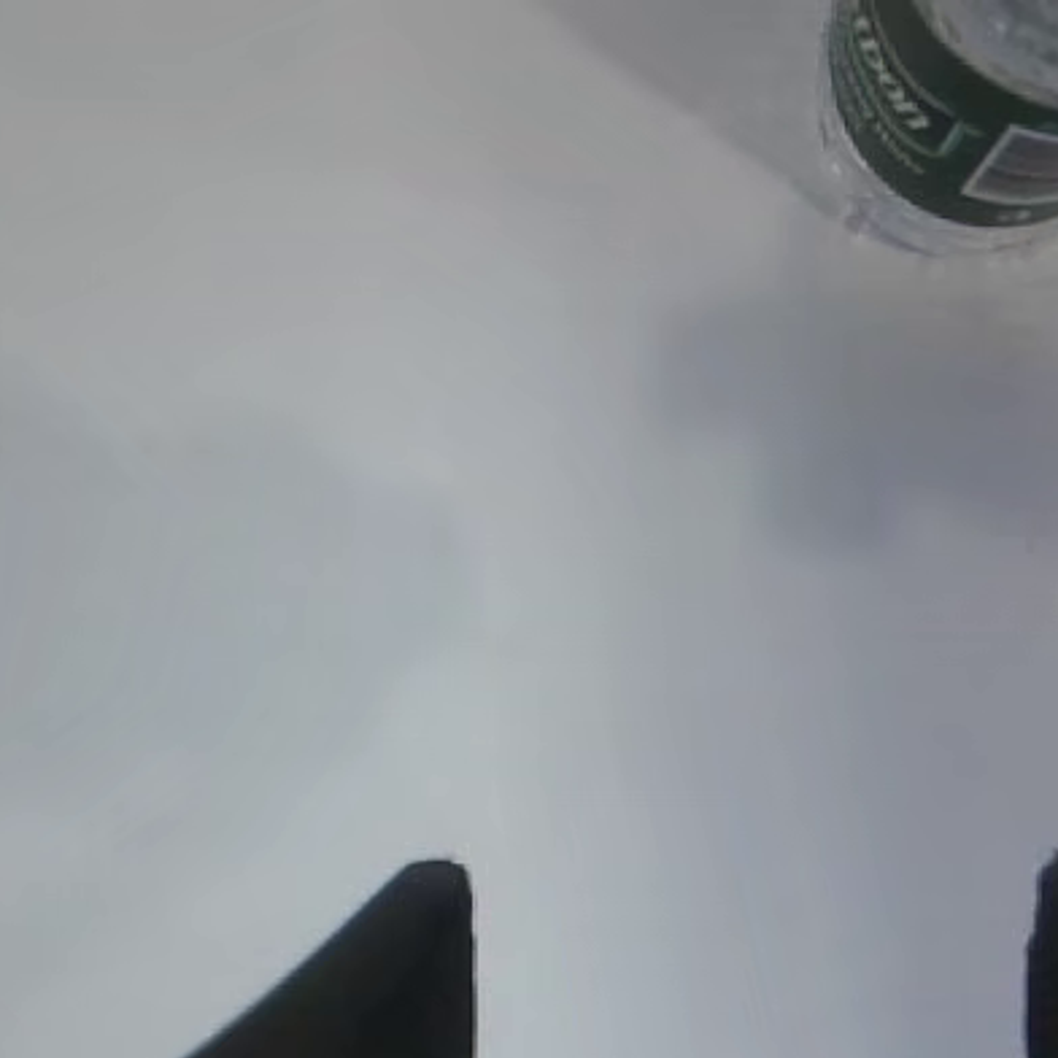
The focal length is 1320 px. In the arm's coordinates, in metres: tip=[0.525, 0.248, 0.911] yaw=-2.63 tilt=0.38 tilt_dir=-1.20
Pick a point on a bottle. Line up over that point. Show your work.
Bottle: pixel (978, 114)
Where the gripper would land: (704, 779)
Error right in the picture ~ 0.035 m
Error up in the picture ~ 0.101 m
Picture right, in the arm's axes = (cos(yaw), sin(yaw)) = (cos(-2.63), sin(-2.63)) = (-0.872, -0.490)
Picture up, in the arm's axes = (-sin(yaw), cos(yaw)) = (0.490, -0.872)
Move = error right * picture right + error up * picture up = 0.035 * (-0.872, -0.490) + 0.101 * (0.490, -0.872) = (0.019, -0.105) m
Goal = tip + move = (0.525, 0.248) + (0.019, -0.105) = (0.544, 0.143) m
Length of the move = sqrt(0.019**2 + (-0.105)**2) = 0.107 m
Already lined up (within 0.02 m)? 0.107 >= 0.02, so no
